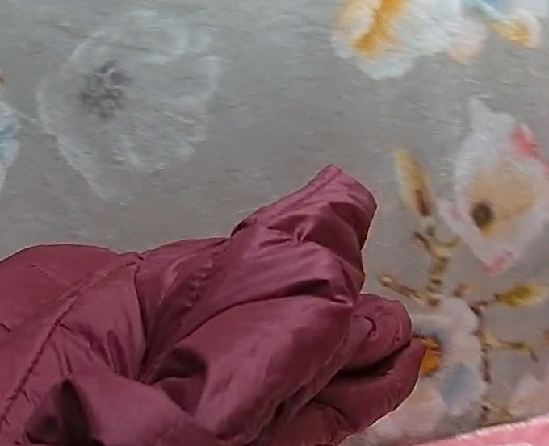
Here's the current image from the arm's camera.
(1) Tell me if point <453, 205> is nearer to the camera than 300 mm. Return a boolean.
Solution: False
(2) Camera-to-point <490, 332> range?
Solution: 586 mm.
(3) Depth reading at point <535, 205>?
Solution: 547 mm.
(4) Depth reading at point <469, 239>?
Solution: 559 mm.
